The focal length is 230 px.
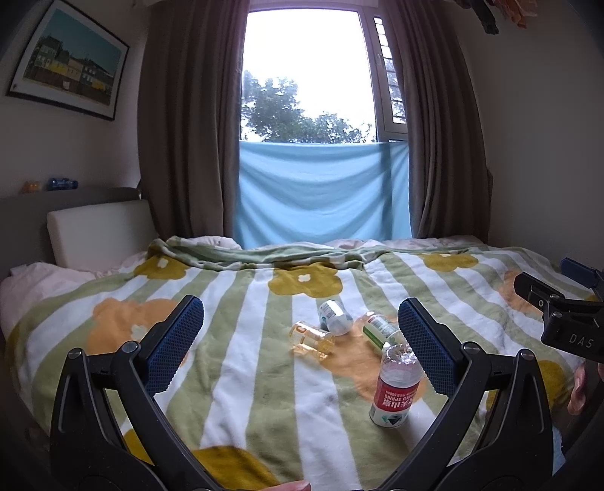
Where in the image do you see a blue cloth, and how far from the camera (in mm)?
[321,189], 1342 mm

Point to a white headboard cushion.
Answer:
[98, 230]

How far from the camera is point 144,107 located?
982 millimetres

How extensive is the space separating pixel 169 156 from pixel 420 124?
142.3cm

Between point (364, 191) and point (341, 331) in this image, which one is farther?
point (364, 191)

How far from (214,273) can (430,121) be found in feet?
4.399

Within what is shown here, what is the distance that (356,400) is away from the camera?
11.53 inches

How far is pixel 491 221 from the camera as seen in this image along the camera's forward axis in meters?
1.126

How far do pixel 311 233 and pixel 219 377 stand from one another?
107.4 cm

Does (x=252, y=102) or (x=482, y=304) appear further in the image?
(x=252, y=102)

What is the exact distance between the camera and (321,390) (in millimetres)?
318

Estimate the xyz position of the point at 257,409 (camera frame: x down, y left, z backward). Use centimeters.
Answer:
(27.7, 6.9, -27.8)

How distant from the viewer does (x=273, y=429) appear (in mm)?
234

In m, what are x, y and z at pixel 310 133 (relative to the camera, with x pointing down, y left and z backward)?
(-0.582, -0.049, -1.311)

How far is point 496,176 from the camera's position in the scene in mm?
1033

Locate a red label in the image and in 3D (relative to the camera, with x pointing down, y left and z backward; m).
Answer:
(396, 385), at (0.192, -0.117, -0.225)

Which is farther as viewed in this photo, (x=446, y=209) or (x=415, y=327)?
(x=446, y=209)

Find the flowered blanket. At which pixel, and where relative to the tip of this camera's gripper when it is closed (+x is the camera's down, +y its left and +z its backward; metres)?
(242,363), offset (0.222, 0.117, -0.261)

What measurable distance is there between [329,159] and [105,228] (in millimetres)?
1221

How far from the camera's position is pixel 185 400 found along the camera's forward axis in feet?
0.892

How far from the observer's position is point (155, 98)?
38.68 inches
